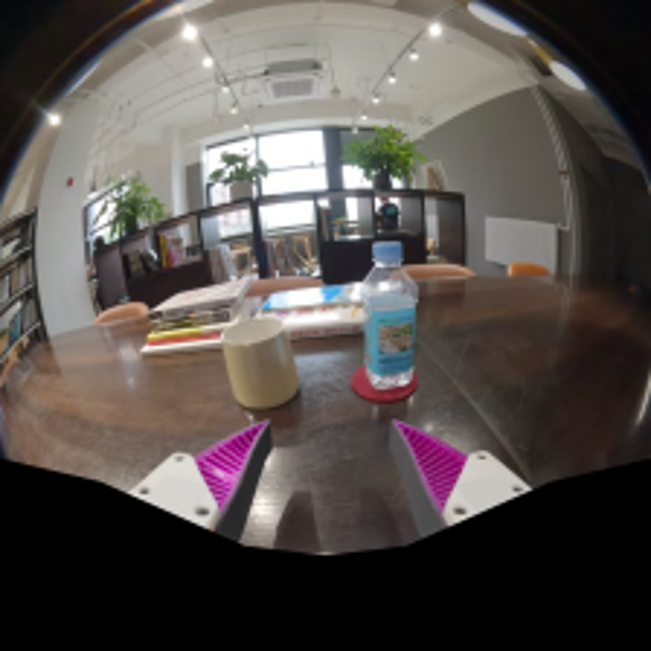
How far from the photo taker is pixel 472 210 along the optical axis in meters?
3.580

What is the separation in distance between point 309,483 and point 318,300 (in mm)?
426

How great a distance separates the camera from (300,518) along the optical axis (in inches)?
6.12

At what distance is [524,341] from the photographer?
0.361m

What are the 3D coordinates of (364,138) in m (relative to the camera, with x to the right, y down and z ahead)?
(0.964, -4.679, 5.038)

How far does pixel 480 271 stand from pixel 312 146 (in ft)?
15.730

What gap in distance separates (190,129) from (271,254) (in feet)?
19.557

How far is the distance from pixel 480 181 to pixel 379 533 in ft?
14.996

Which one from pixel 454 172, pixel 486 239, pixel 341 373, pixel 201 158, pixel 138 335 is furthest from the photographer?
pixel 201 158

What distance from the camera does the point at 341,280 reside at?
165.2 cm

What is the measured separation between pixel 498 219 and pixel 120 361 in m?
4.304

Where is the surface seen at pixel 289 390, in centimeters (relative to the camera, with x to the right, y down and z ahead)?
(-4.5, 8.0, 29.9)

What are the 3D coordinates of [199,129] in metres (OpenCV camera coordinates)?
(-3.151, -4.842, 4.188)

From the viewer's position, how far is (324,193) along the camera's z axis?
1.465 metres

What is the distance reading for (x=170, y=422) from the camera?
265 millimetres

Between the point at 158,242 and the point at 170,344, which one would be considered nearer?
the point at 170,344

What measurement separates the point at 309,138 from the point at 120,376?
6.620 metres

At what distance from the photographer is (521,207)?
2353 millimetres

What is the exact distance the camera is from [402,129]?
474.0 cm

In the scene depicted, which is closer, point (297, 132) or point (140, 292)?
point (140, 292)

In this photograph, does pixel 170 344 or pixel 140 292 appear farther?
pixel 140 292

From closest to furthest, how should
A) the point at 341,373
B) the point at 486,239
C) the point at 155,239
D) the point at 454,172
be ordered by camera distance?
the point at 341,373 → the point at 155,239 → the point at 486,239 → the point at 454,172

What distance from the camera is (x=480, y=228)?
11.381 feet
